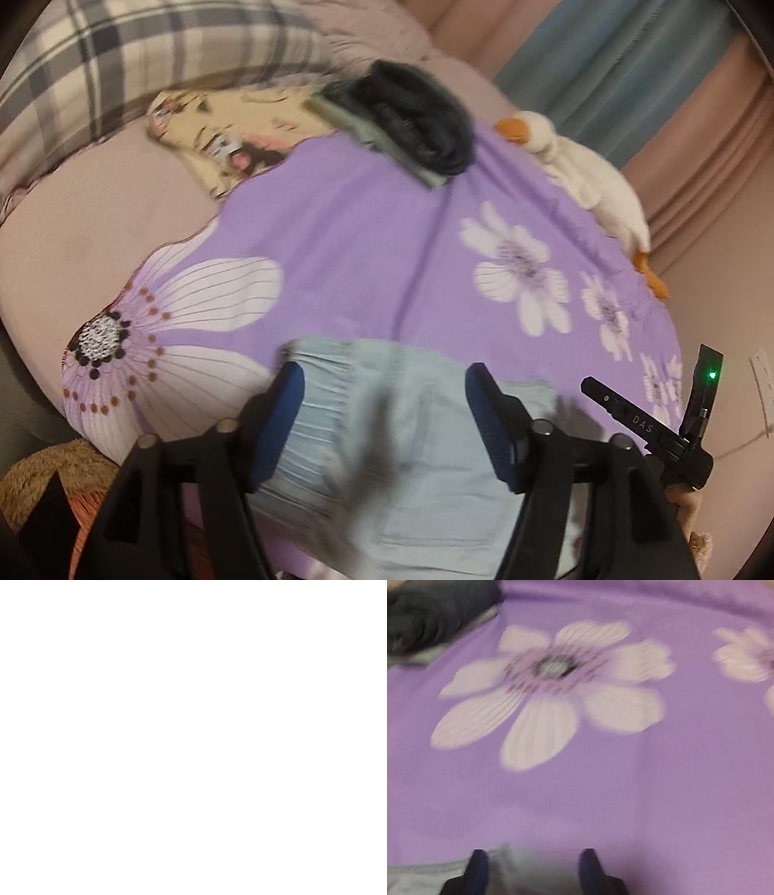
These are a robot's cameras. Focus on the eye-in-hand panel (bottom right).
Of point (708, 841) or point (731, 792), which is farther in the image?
point (731, 792)

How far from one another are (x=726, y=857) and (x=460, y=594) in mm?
416

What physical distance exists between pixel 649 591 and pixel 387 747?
43.7 centimetres

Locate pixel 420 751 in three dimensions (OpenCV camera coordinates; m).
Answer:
(-0.134, 0.007, 0.194)

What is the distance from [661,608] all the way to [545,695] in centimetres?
27.3

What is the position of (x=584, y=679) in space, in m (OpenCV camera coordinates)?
(0.005, -0.056, 0.247)

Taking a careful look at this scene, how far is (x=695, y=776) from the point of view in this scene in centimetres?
16.8

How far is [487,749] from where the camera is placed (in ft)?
0.63

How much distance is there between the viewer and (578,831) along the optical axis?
0.14m

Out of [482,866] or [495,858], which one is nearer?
[482,866]

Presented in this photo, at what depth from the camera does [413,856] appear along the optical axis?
5.13 inches

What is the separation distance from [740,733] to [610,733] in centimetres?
11.7

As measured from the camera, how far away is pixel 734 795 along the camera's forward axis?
0.517 ft

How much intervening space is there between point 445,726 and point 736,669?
0.32m

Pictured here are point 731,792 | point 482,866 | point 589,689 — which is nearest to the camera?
point 482,866

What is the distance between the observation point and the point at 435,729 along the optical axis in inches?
8.32

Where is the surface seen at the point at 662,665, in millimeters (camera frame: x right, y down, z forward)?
(87, -77, 261)

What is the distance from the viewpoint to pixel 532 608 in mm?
392

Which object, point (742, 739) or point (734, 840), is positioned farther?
point (742, 739)

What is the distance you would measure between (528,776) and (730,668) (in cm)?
26.0

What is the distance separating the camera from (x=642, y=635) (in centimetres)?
30.6

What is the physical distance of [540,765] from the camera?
0.18 m

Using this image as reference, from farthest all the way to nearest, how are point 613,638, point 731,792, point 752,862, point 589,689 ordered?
point 613,638 > point 589,689 > point 731,792 > point 752,862
